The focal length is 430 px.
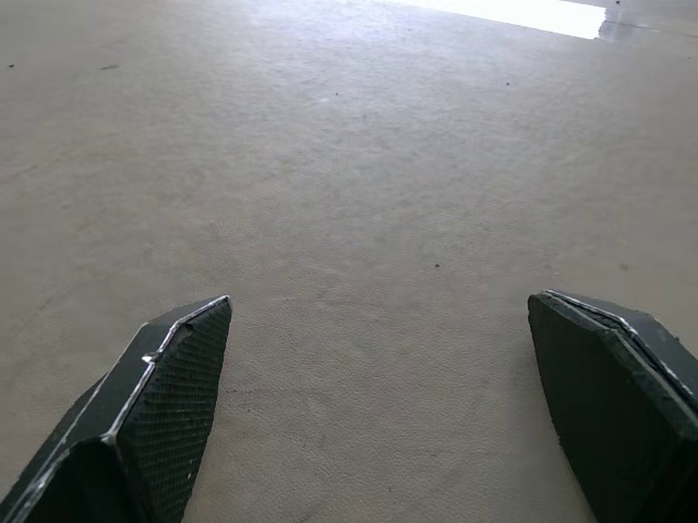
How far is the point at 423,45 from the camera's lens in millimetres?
231

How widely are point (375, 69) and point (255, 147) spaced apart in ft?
0.28

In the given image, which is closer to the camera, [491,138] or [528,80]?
[491,138]

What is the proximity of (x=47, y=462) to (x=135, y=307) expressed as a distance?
59 millimetres

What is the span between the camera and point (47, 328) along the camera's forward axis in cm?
10.6

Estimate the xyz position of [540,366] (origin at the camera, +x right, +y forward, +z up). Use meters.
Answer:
(0.042, 0.091, -0.022)

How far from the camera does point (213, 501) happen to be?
81 mm

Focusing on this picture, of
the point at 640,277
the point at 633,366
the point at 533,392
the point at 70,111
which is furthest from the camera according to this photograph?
the point at 70,111

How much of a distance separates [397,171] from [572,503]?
0.11 metres

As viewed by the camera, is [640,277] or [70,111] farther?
[70,111]

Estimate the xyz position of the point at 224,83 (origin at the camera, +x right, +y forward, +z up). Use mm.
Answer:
(-55, 201, 83)

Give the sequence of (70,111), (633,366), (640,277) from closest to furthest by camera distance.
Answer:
(633,366), (640,277), (70,111)

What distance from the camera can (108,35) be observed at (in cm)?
25.0

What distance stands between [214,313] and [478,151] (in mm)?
115

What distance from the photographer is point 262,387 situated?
0.10 m

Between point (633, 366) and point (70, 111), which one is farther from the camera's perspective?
point (70, 111)

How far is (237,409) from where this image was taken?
0.309 ft

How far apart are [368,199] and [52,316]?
0.307 feet

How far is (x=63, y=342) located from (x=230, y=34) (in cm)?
20.8

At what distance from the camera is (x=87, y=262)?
121 mm

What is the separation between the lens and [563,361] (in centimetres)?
8.2

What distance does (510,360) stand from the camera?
0.10 metres

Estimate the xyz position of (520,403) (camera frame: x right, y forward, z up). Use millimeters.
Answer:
(39, 94, -31)
